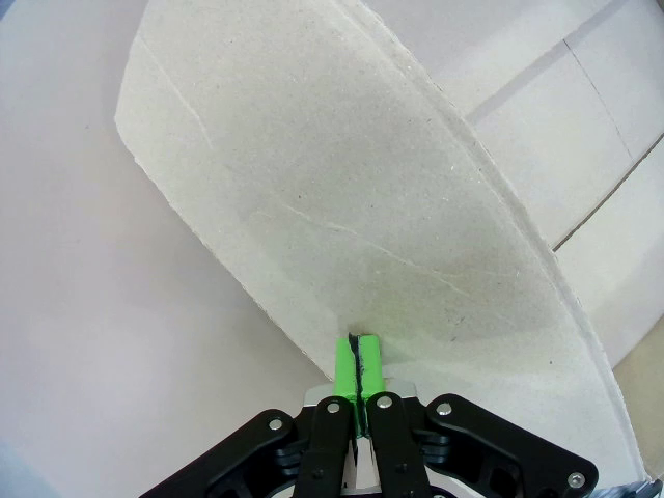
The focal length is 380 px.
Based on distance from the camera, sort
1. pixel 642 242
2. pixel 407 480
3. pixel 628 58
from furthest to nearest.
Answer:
pixel 642 242 > pixel 628 58 > pixel 407 480

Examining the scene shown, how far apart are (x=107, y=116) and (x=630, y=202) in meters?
0.327

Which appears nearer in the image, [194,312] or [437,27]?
[437,27]

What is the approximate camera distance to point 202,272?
20.1 cm

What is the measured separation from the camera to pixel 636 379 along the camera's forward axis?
0.195 m

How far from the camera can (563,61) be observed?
0.172m

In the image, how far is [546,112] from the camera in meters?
0.179

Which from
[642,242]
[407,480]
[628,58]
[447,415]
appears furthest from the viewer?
[642,242]

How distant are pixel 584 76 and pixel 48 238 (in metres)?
0.352

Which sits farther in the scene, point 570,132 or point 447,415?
point 570,132

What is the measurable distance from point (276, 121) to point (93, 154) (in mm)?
146

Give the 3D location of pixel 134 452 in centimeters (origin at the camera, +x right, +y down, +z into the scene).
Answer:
(-15.3, 15.5, 23.6)

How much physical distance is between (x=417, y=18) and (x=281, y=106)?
12.1 cm

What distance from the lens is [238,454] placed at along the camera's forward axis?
0.278ft

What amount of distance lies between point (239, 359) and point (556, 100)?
0.794 feet

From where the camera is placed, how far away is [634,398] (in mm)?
185

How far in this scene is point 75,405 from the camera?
22.7 cm

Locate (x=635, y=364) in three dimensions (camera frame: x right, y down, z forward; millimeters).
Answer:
(225, 82, 203)

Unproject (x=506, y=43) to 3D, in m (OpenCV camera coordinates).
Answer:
(0.097, -0.116, 0.169)

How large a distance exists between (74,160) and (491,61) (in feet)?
0.805

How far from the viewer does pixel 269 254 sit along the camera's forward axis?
15.0 centimetres

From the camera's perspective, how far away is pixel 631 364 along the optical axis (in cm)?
20.7
